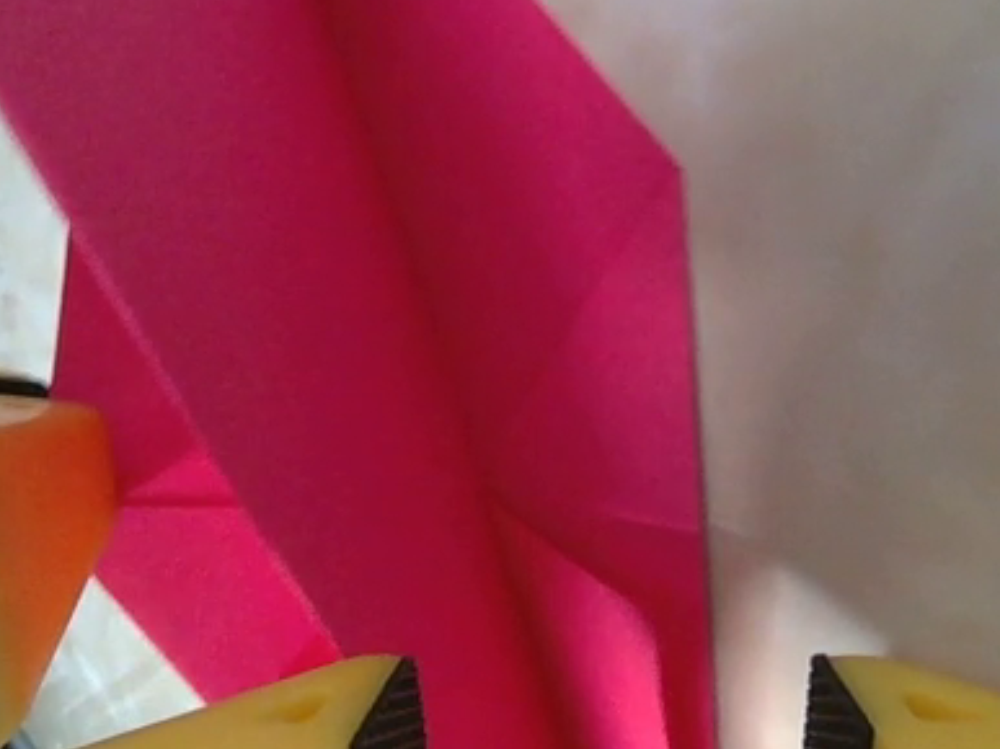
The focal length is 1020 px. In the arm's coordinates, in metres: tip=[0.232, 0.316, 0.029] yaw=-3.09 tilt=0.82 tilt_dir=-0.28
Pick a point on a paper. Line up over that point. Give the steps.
Paper: pixel (430, 334)
Going straight down, the gripper lands at: (743, 631)
Offset right in the picture ≈ -0.047 m
Offset up in the picture ≈ 0.025 m
Picture right, in the arm's axes = (cos(yaw), sin(yaw)) = (cos(-3.09), sin(-3.09)) = (-0.999, -0.052)
Picture up, in the arm's axes = (-sin(yaw), cos(yaw)) = (0.052, -0.999)
Move = offset right × picture right + offset up × picture up = -0.047 × (-0.999, -0.052) + 0.025 × (0.052, -0.999) = (0.048, -0.023) m
Goal = tip + move = (0.232, 0.316) + (0.048, -0.023) = (0.280, 0.293) m
Distance to move = √(0.048² + (-0.023)²) = 0.053 m
Lined up to begin with (within 0.02 m)? 0.053 ≥ 0.02, so no
